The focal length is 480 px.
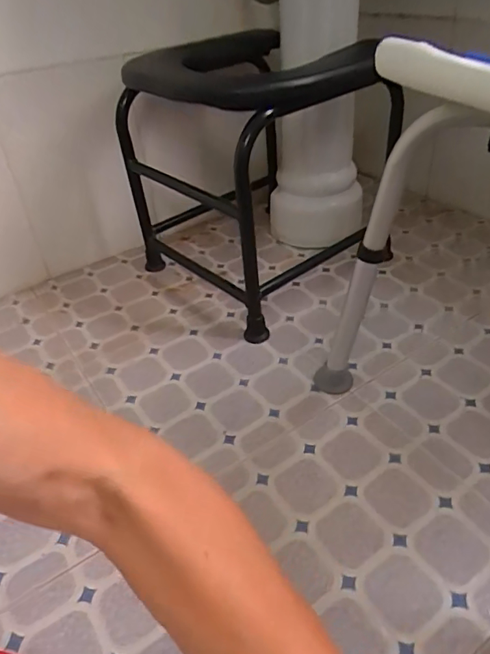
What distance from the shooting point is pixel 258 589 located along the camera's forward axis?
0.252 metres

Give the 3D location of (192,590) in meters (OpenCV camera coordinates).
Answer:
(-0.027, 0.134, 0.245)

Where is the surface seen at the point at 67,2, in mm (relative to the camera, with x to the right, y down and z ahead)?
(-307, -561, 837)

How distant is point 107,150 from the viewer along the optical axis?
99.7 centimetres

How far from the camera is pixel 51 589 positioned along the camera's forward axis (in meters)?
0.514

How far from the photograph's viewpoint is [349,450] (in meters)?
0.611

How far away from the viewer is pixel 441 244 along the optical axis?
3.094 feet

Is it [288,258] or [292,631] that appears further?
[288,258]

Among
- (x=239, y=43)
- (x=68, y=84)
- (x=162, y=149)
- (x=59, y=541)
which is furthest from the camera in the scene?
(x=162, y=149)

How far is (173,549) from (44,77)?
3.203ft

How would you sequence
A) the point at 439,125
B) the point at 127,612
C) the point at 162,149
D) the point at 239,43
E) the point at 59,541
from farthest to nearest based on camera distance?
1. the point at 162,149
2. the point at 239,43
3. the point at 59,541
4. the point at 127,612
5. the point at 439,125

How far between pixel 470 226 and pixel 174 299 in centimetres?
59.5

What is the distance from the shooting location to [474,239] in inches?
36.26

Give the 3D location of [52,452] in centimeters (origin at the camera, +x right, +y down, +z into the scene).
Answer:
(-9.3, 6.1, 23.5)

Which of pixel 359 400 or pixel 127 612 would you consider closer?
pixel 127 612

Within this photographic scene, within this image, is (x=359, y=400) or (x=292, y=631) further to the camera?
(x=359, y=400)

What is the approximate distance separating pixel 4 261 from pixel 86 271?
6.49 inches

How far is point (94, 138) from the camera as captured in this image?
0.991m

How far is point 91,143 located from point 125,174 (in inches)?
3.75

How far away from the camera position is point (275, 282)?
2.471ft

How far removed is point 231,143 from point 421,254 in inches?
16.37

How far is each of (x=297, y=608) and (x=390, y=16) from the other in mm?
912

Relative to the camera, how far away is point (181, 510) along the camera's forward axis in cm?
25.8
